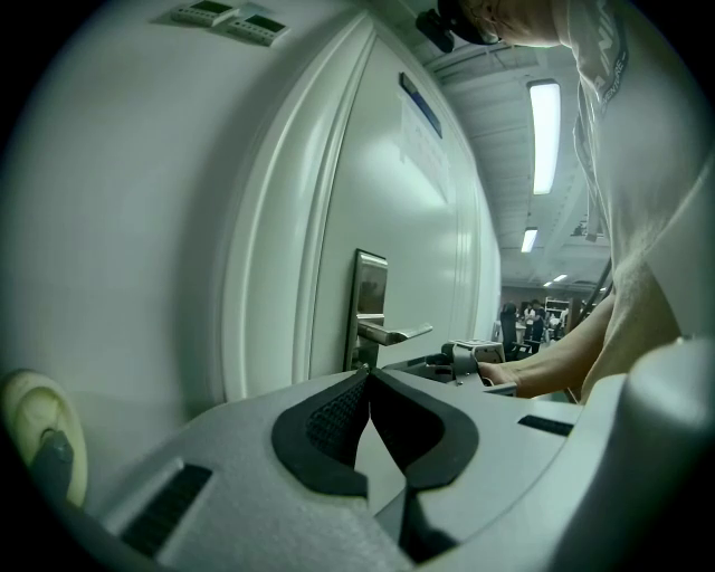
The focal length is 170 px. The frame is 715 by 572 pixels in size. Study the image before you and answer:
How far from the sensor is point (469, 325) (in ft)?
2.83

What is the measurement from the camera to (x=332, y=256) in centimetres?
23.5

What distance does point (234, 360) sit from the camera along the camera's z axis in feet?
0.43

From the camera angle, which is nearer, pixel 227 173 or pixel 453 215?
pixel 227 173

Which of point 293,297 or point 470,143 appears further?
point 470,143

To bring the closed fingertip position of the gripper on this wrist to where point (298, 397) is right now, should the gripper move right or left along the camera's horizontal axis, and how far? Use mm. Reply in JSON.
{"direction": "left", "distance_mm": 39}

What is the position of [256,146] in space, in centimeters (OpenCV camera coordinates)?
(-10.7, -14.2, 12.6)

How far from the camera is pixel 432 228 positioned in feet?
1.52

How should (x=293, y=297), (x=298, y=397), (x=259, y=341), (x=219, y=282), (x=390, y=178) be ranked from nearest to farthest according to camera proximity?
(x=298, y=397) → (x=219, y=282) → (x=259, y=341) → (x=293, y=297) → (x=390, y=178)

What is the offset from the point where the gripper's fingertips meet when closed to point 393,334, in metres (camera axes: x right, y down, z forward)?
(0.041, 0.020, 0.136)

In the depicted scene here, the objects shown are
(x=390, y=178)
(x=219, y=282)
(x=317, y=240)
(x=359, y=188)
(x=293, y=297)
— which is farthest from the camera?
(x=390, y=178)

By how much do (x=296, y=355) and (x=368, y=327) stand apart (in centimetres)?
11.8

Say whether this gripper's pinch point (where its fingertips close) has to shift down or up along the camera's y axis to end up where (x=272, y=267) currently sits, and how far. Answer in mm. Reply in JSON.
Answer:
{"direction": "up", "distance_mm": 72}

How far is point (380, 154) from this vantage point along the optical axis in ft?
0.96

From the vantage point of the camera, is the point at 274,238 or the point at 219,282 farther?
the point at 274,238

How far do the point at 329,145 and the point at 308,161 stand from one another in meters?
0.06

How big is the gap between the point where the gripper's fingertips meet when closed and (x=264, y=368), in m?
0.13

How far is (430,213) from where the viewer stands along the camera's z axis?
451 millimetres

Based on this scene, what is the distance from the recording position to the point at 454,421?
0.05 metres

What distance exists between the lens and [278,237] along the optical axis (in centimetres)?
16.4

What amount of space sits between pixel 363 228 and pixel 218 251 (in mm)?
211

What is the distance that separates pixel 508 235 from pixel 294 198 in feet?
11.81

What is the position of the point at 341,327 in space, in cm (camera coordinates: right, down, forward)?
(-3.1, 6.5, 25.4)

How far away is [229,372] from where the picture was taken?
0.13 m

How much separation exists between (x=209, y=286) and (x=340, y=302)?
0.549 feet

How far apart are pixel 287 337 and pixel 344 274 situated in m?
0.12

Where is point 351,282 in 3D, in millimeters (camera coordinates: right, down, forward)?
(-16, -6, 263)
